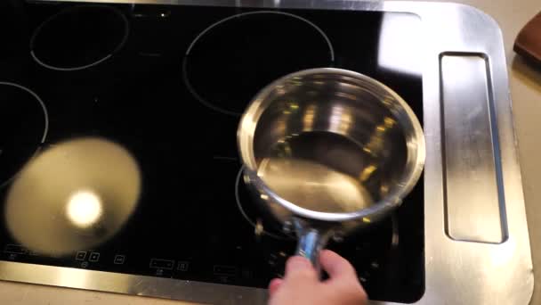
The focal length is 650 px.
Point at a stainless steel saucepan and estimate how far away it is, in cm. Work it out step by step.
Position in the image: (329, 153)
Endpoints: (242, 157), (423, 148)
Size in pixels = √((423 - 242)² + (157 - 148)²) = 181 px
True size ≈ 21.3 cm
Distance from the camera = focal length · true size / size in pixels = 650 · 21.3 / 181 = 76.5 cm
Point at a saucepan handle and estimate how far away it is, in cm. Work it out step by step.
Position in the image: (310, 242)
Endpoints: (301, 219), (319, 272)
Size in pixels = √((319 - 301)² + (272 - 219)²) = 56 px
True size ≈ 5.5 cm
Distance from the camera = focal length · true size / size in pixels = 650 · 5.5 / 56 = 63.8 cm
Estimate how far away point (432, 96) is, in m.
0.821
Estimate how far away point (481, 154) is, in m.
0.770
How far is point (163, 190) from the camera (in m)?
0.775
